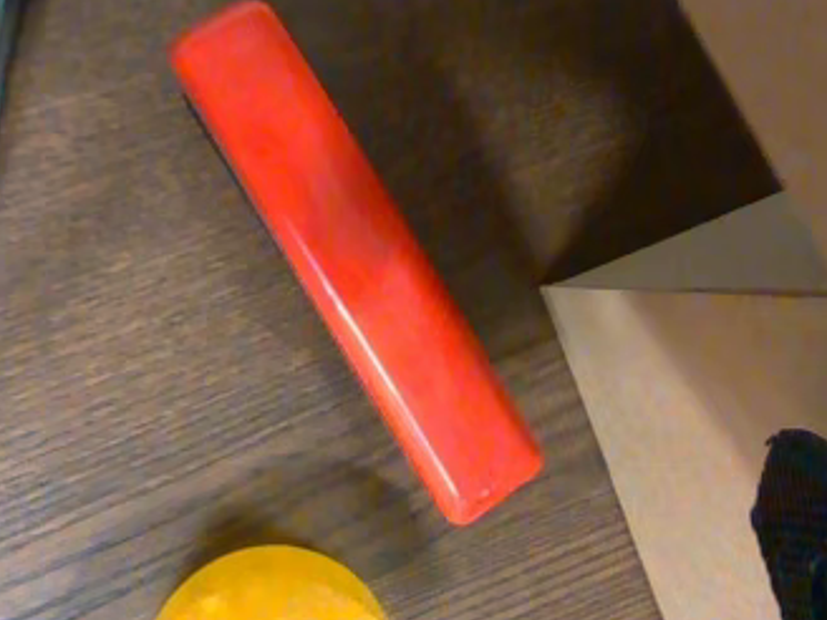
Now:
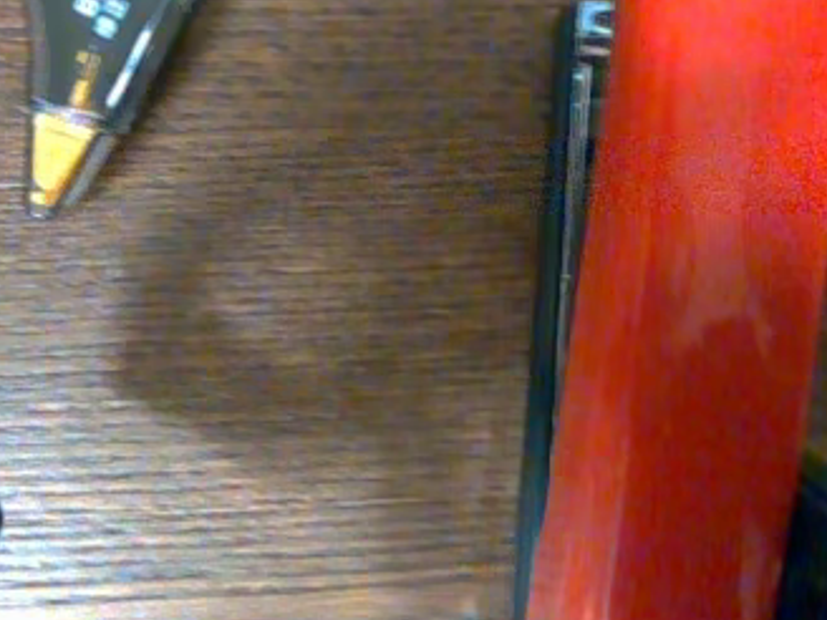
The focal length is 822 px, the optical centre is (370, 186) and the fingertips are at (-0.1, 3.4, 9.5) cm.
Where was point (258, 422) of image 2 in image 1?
[121, 374]
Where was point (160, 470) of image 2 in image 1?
[64, 430]
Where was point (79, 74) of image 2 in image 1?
out of view
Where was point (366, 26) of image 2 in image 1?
[112, 103]
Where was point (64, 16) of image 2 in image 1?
out of view
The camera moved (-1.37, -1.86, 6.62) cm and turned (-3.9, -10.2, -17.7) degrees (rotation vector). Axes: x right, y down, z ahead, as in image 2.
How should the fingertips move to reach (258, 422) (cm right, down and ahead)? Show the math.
Match in image 1: (121, 374)
Lens distortion: small
With the camera's turn undone = (121, 374) rotated by (3.9, 10.2, 17.7) degrees = (240, 252)
Disparity in y = 252 - 422 = -170 px
Pixels from centre = 252 - 186 = 66 px
Depth = (focal length × move down - pixels from centre × move ahead) / disparity = (822 × (-1.86) - 66 × 6.62) / (-170) = (-1528.92 - 436.92) / (-170) = -1965.84 / (-170) = 11.6 cm
Right of the camera = (x - centre x) × depth / focal length = (258 - 370) × 11.6 / 822 = -1.6 cm
Down from the camera = (y - centre y) × depth / focal length = (422 - 186) × 11.6 / 822 = 3.3 cm
From the fingertips = (right, down, depth) - fingertips = (-1.6, 3.3, 11.6) - (-0.1, 3.4, 9.5) = (-1.5, -0.1, 2.1) cm
Would the fingertips close on that exact spot? no
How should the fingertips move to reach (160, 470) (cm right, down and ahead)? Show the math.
Match in image 1: (64, 430)
Lens distortion: small
With the camera's turn undone = (64, 430) rotated by (3.9, 10.2, 17.7) degrees = (176, 284)
Disparity in y = 284 - 470 = -186 px
Pixels from centre = 284 - 186 = 98 px
Depth = (focal length × move down - pixels from centre × move ahead) / disparity = (822 × (-1.86) - 98 × 6.62) / (-186) = (-1528.92 - 648.76) / (-186) = -2177.68 / (-186) = 11.7 cm
Right of the camera = (x - centre x) × depth / focal length = (160 - 370) × 11.7 / 822 = -3.0 cm
Down from the camera = (y - centre y) × depth / focal length = (470 - 186) × 11.7 / 822 = 4.0 cm
From the fingertips = (right, down, depth) - fingertips = (-3.0, 4.0, 11.7) - (-0.1, 3.4, 9.5) = (-2.9, 0.6, 2.2) cm
Would the fingertips close on that exact spot? no
